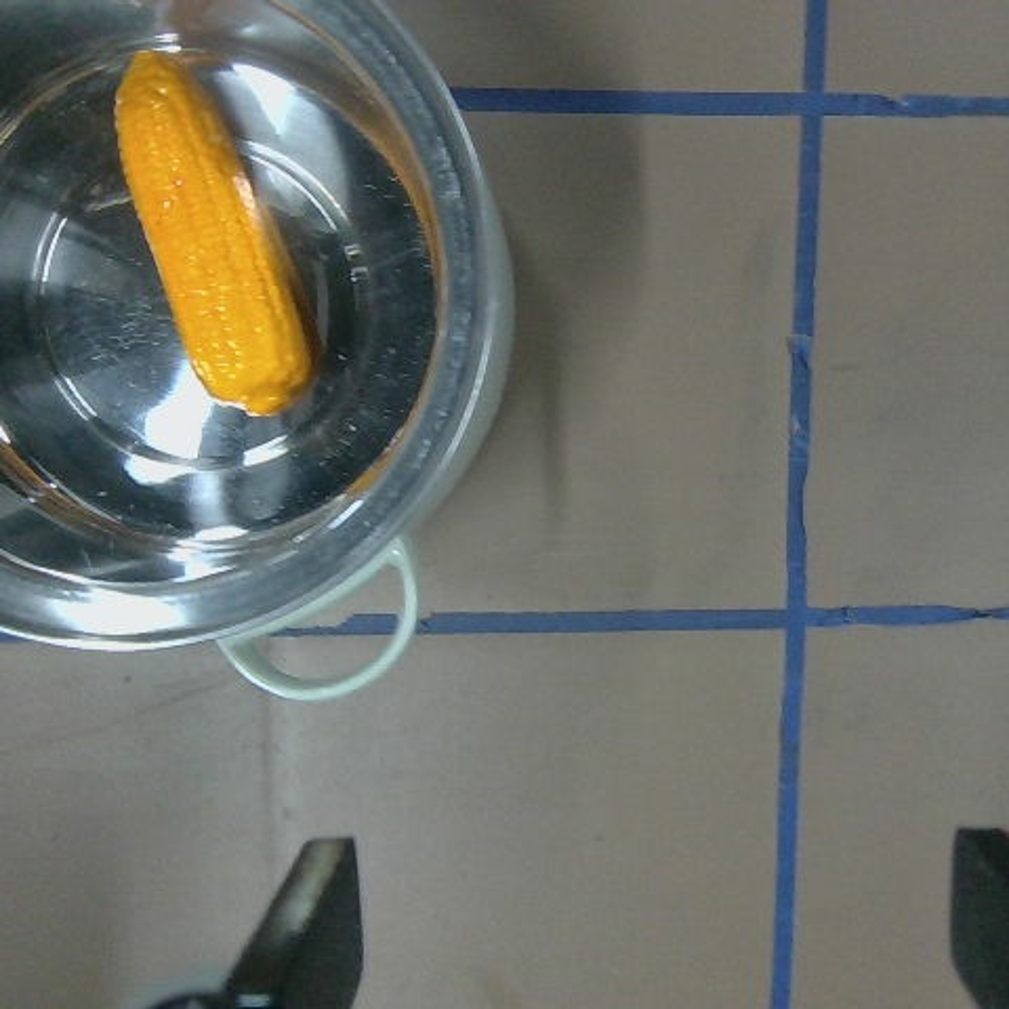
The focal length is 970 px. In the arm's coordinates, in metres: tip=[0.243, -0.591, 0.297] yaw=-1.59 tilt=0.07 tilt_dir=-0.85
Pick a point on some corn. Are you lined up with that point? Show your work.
Corn: at (215, 242)
Spot straight below the gripper: (573, 598)
Gap right in the picture ≈ -0.130 m
Gap up in the picture ≈ 0.147 m
Picture right, in the arm's axes = (cos(yaw), sin(yaw)) = (cos(-1.59), sin(-1.59)) = (-0.019, -1.000)
Picture up, in the arm's axes = (-sin(yaw), cos(yaw)) = (1.000, -0.019)
Move = gap right × picture right + gap up × picture up = -0.130 × (-0.019, -1.000) + 0.147 × (1.000, -0.019) = (0.149, 0.127) m
New position = tip + move = (0.243, -0.591) + (0.149, 0.127) = (0.392, -0.464) m
Distance to move = √(0.149² + 0.127²) = 0.196 m
Lined up (within 0.02 m)? 0.196 ≥ 0.02, so no
